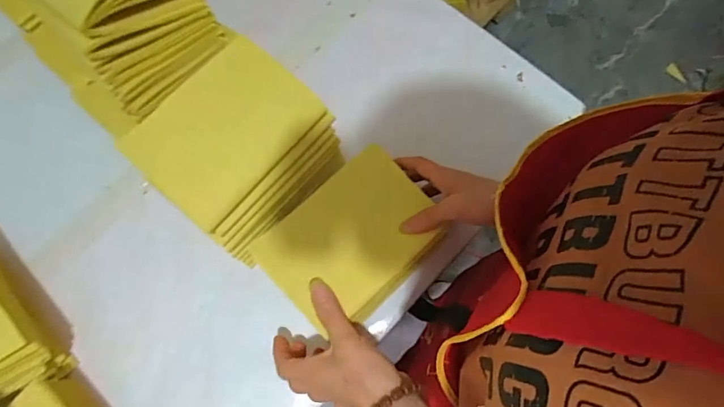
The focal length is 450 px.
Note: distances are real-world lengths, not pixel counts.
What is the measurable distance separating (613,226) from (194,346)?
0.418 meters

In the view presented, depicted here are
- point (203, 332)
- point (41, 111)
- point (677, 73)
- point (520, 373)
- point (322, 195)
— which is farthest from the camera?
point (677, 73)

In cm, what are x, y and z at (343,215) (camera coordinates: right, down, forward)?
(-1.8, 1.2, 42.8)

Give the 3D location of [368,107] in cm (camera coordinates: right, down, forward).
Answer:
(0.8, -12.3, 57.2)

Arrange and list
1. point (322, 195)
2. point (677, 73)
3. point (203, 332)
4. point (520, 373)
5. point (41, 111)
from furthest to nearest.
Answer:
point (677, 73), point (41, 111), point (203, 332), point (322, 195), point (520, 373)

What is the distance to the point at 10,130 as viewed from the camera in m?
0.551

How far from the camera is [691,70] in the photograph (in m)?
1.722

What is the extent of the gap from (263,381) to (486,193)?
29.6 centimetres

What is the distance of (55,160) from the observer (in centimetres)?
56.5

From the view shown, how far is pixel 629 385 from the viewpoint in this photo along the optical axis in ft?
0.535

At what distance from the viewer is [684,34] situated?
1721 mm

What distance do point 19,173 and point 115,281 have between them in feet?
0.749

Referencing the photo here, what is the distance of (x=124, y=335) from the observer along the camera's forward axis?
0.466 metres

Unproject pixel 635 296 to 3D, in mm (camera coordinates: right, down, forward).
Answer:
(114, 39, 186)

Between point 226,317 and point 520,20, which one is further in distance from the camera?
point 520,20

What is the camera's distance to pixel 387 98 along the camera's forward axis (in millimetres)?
571

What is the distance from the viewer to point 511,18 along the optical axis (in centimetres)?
171.5

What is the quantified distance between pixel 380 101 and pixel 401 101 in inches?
1.09

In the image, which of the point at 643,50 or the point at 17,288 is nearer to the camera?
the point at 17,288

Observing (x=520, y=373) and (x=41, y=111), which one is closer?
(x=520, y=373)

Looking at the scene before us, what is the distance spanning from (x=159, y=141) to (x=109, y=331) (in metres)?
0.218

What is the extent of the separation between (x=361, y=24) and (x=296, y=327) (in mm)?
393

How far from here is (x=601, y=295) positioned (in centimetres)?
19.6
